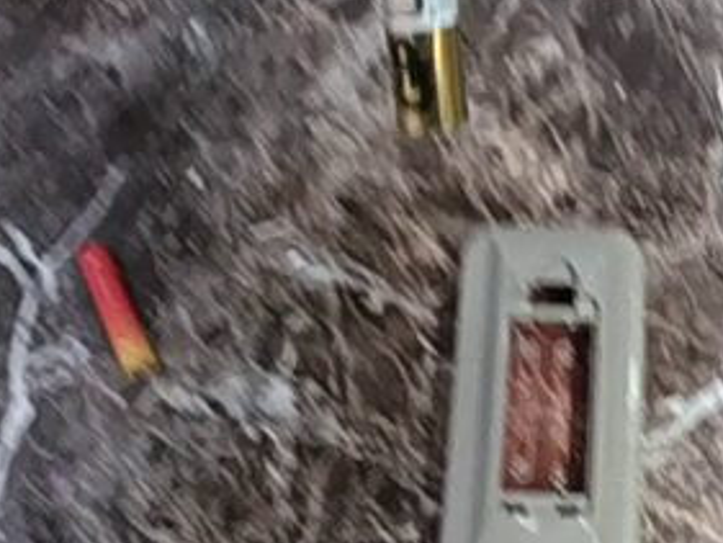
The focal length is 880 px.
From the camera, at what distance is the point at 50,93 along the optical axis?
0.301 meters

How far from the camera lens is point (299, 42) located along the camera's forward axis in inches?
11.38

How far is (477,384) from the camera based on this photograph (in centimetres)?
22.1

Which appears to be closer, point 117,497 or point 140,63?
point 117,497

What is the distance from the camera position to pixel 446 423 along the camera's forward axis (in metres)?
0.237

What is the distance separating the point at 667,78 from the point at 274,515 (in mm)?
176

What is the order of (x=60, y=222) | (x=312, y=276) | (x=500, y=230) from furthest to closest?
(x=60, y=222) → (x=312, y=276) → (x=500, y=230)

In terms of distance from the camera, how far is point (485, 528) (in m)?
0.206

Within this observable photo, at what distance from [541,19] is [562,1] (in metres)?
0.010

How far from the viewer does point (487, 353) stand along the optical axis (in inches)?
8.73

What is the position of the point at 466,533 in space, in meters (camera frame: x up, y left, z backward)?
(-0.064, -0.025, -0.208)

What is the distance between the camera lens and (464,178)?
10.28 inches

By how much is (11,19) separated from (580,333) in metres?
0.244

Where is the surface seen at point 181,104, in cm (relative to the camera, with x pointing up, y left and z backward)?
(5.5, 6.1, -28.9)

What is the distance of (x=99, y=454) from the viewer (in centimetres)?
25.1

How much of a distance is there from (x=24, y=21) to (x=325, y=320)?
174 mm

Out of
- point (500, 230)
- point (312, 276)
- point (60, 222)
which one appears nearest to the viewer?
point (500, 230)

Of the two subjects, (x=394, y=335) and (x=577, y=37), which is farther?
(x=577, y=37)

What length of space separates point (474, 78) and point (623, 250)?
8.0cm

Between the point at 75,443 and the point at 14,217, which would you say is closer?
the point at 75,443

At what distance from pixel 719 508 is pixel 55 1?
0.288 metres

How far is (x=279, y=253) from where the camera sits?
0.864 ft

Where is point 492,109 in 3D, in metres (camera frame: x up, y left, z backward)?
(0.050, -0.041, -0.268)
